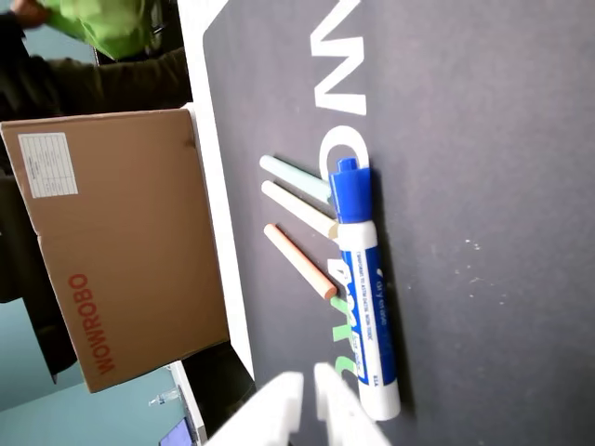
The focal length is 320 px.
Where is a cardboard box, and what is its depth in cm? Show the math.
Position in the image: (121, 241)
Opposite edges: (93, 115), (172, 361)
Size in the image = √((172 - 93)² + (361 - 115)²) = 258 px
Physical size ≈ 38.8 cm
Distance = focal length × physical size / size in the image = 320 × 38.8 / 258 = 48.1 cm
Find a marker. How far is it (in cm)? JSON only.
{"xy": [363, 289], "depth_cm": 14.0}
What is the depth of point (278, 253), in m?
0.249
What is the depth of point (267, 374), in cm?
33.9
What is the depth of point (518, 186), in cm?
9.2
